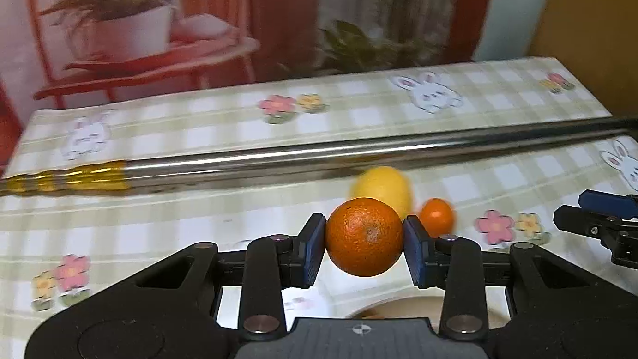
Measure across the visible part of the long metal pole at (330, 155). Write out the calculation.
Actual size ≈ 2.8 cm
Endpoints: (329, 142), (332, 171)
Size in pixels = √((332 - 329)² + (171 - 142)²) = 29 px
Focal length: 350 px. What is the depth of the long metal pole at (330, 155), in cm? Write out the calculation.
Distance from the camera = focal length · actual size / size in pixels = 350 · 2.8 / 29 = 33.8 cm
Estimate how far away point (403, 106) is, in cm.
42.8
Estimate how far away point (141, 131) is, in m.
0.349
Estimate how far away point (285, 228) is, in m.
0.288
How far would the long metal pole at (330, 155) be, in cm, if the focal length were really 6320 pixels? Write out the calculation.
Distance from the camera = focal length · actual size / size in pixels = 6320 · 2.8 / 29 = 610.2 cm
